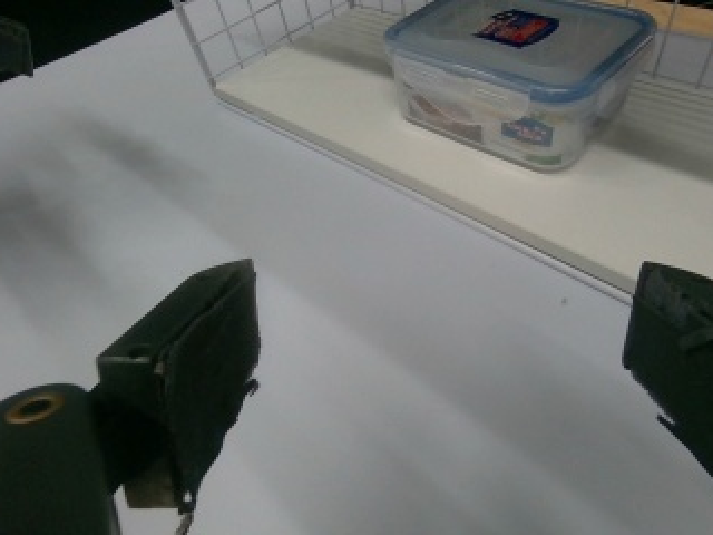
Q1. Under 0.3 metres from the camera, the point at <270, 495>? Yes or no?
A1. Yes

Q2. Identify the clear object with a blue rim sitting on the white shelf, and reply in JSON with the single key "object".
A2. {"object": "plastic food container"}

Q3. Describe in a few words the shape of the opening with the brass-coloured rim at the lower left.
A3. Round, like a ring

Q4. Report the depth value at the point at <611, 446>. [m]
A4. 0.166 metres

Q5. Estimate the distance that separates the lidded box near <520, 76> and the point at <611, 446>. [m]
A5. 0.159 metres

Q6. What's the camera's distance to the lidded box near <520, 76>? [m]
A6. 0.213 metres

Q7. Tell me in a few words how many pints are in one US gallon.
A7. Eight pints

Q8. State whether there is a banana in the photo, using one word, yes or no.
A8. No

